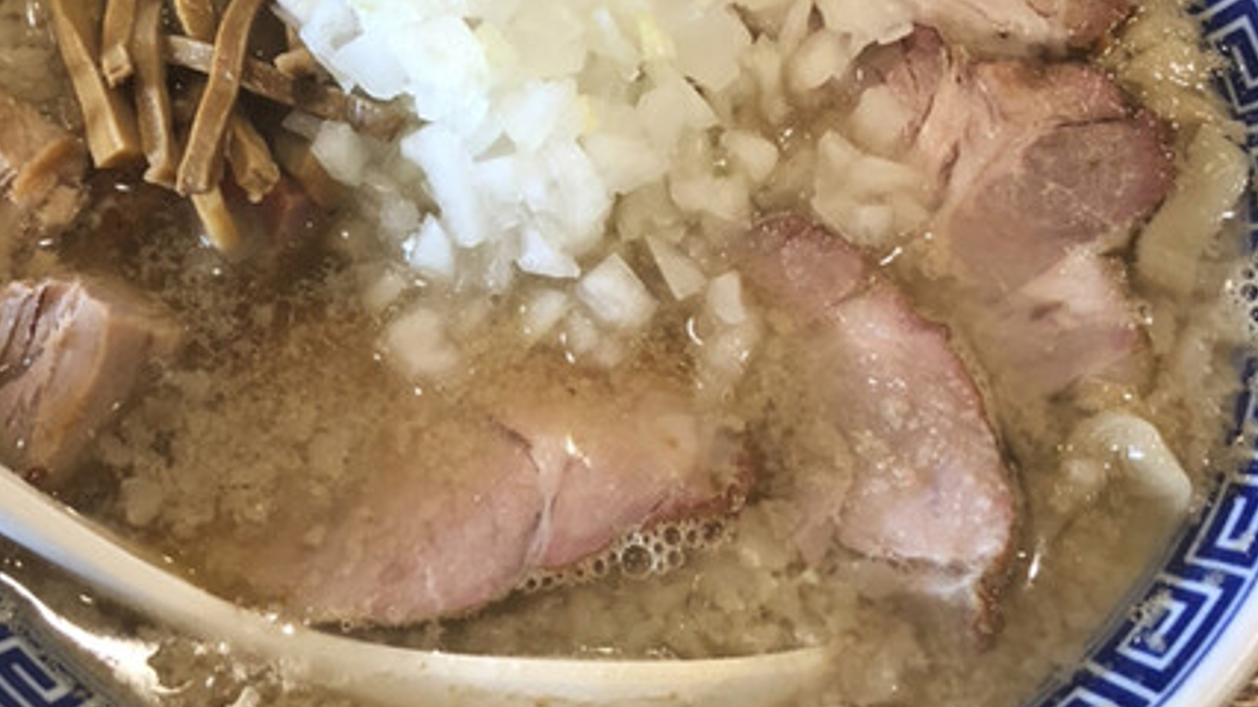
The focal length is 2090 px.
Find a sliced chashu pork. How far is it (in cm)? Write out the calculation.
Pixel: (499, 505)
Edge pixels: (222, 581), (735, 434)
Size in pixels = sqrt((735 - 222)^2 + (581 - 434)^2) = 534 px
Physical size ≈ 7.4 cm
Depth = focal length * physical size / size in pixels = 2090 * 7.4 / 534 = 29.0 cm
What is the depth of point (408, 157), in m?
0.31
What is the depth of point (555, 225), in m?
0.30
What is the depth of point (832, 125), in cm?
32.5
